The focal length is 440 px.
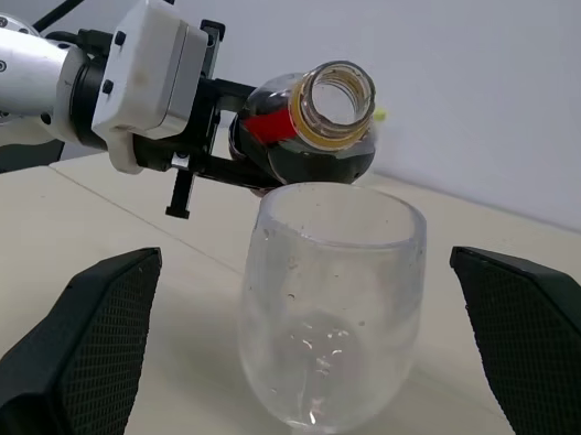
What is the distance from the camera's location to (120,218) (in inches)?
20.32

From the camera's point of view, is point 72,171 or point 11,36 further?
point 72,171

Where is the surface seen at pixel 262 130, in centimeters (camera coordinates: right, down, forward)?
(-1.2, -3.7, 18.3)

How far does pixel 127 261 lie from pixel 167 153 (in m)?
0.129

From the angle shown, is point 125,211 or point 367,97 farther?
point 125,211

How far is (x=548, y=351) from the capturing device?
7.2 cm

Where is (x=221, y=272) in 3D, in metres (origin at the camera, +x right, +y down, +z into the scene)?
(-0.070, 0.054, 0.431)

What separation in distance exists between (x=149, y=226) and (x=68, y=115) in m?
0.303

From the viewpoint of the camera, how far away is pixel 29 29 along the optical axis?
0.216 m

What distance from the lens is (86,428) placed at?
62 millimetres

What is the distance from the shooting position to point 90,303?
67 millimetres

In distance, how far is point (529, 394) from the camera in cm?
7.7

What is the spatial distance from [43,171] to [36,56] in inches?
18.81

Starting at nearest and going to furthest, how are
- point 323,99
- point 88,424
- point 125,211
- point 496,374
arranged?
point 88,424
point 496,374
point 323,99
point 125,211

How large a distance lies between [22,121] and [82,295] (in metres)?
0.187

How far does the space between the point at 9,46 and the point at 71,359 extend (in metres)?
0.210

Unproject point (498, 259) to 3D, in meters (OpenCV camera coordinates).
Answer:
(0.041, 0.008, 0.089)

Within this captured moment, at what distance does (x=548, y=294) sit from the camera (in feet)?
0.240

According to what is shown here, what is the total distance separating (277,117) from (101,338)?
125 millimetres

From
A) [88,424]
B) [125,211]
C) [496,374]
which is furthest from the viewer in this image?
[125,211]

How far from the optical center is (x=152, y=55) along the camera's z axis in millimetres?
161

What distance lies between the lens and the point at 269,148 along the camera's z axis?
0.606 feet

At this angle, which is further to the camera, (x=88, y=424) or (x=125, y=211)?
(x=125, y=211)
